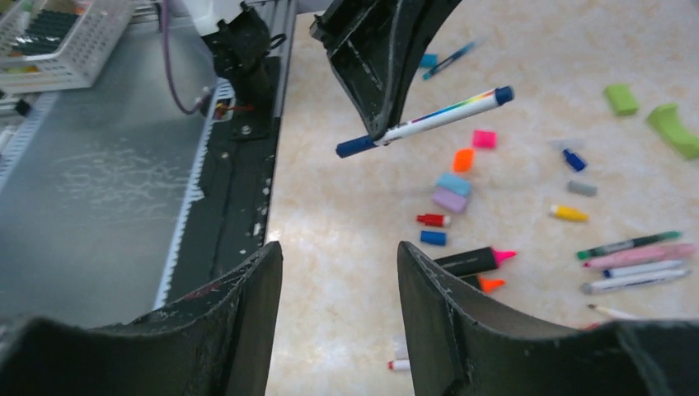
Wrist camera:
Question: What's the remaining forward stroke to the white pen at (668, 264)? Roughly is fine.
Answer: around 113mm

Question: What's the remaining forward stroke to the small blue pen cap at (430, 237)? Roughly is fine.
Answer: around 162mm

Question: distance left right from fingers to the small blue pen cap at (430, 237)? Roughly is fine.
Answer: 102mm to the right

Question: What is the lateral distance, with direction, from the gripper tips to the white pen at (668, 264)? Roughly is fine.
Answer: 351mm to the right

